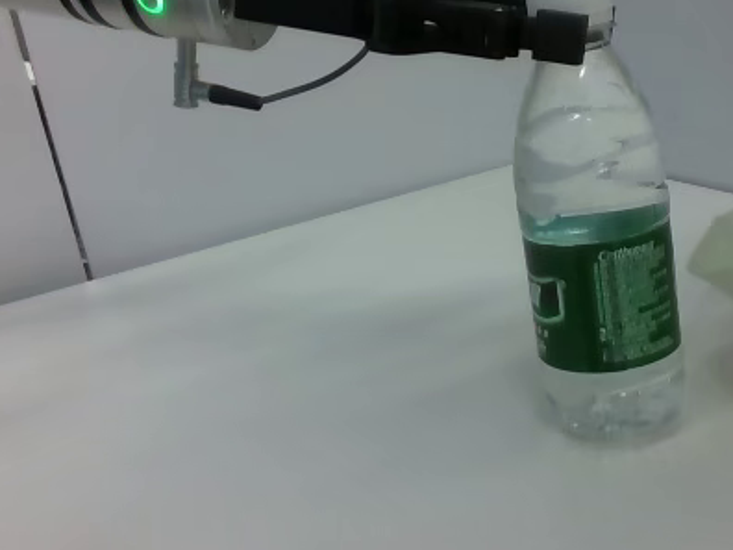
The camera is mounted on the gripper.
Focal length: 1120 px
Find the distance between the spot at pixel (513, 423) and the camera. Give it in inches.
=> 19.4 inches.
Measure how far the spot at pixel (71, 484) and the spot at pixel (232, 508) are from each other. Give it in inches.
=> 3.8 inches.
How long would a straight line from the spot at pixel (52, 312) to the spot at pixel (513, 423) be in inches?
=> 16.5 inches.
What distance is the spot at pixel (52, 312) from the camera at in inches?
=> 31.5 inches.
